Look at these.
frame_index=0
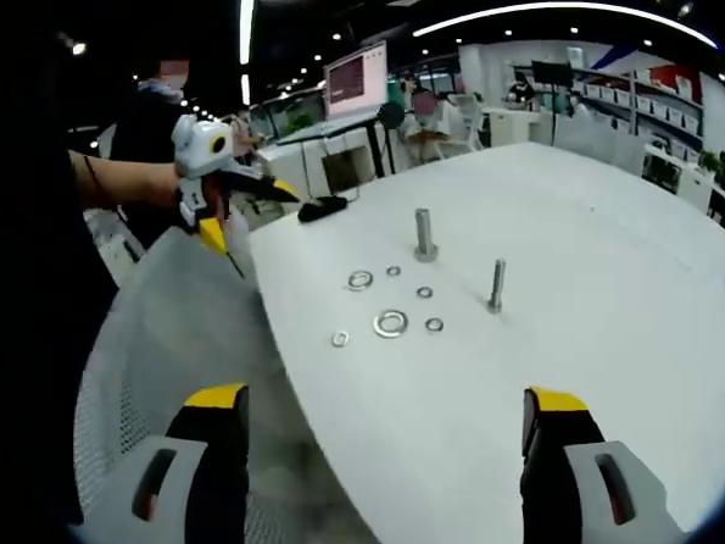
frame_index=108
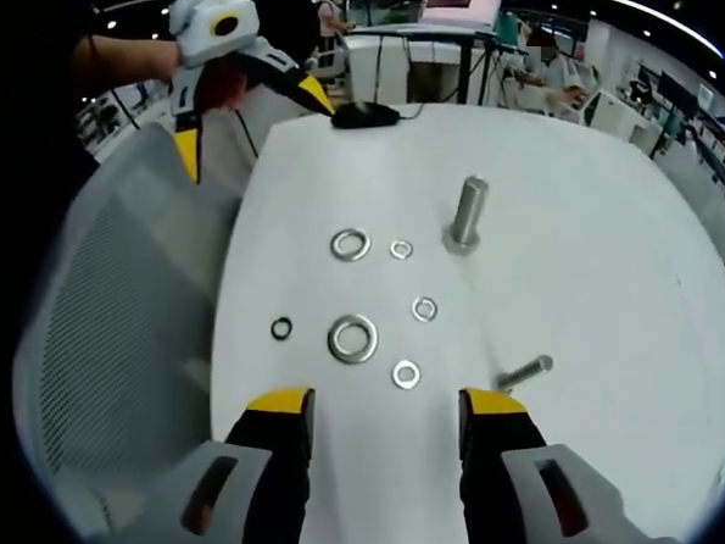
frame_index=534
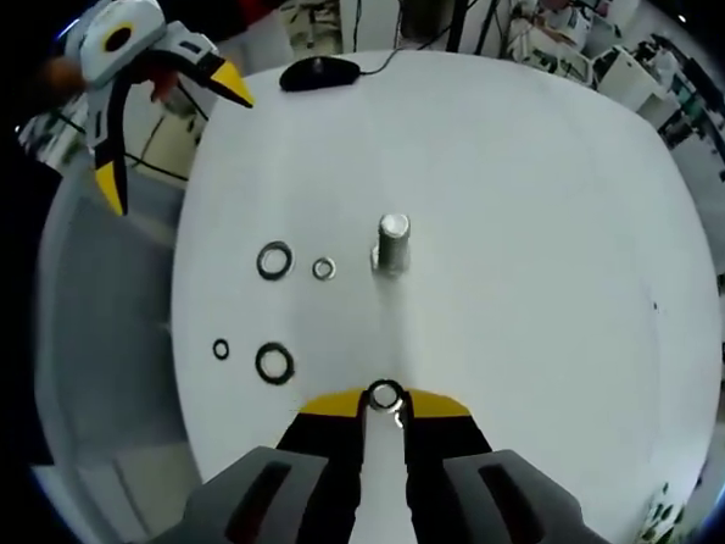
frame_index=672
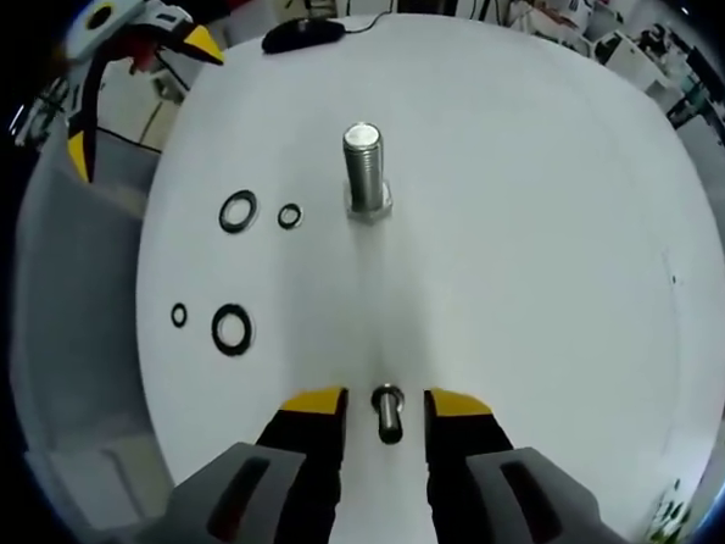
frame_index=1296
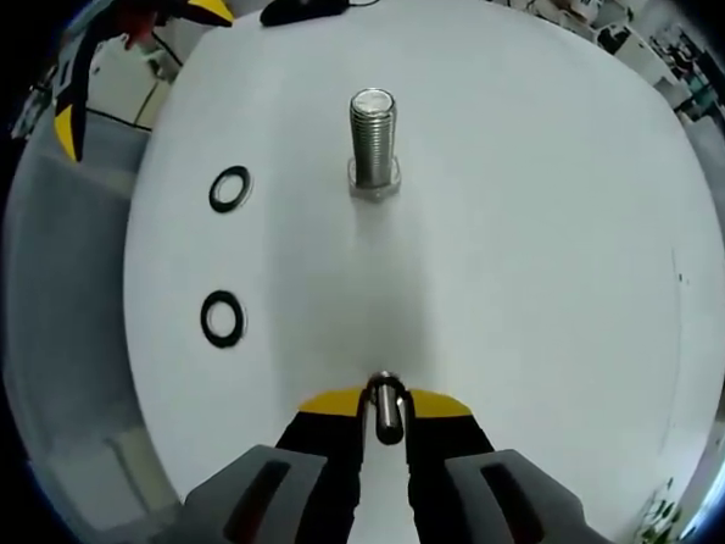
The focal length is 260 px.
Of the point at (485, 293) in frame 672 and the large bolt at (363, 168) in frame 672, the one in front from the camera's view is the large bolt at (363, 168) in frame 672.
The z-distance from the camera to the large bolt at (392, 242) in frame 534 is 152 millimetres.
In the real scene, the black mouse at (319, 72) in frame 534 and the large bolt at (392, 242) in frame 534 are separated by 278 millimetres, point to point.
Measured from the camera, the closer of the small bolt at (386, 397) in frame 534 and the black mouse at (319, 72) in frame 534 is the small bolt.
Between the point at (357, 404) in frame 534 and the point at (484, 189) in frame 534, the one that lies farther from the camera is the point at (484, 189) in frame 534.
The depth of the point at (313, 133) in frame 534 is 255 millimetres.
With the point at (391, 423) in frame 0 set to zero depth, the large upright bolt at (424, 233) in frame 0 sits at 141 millimetres.
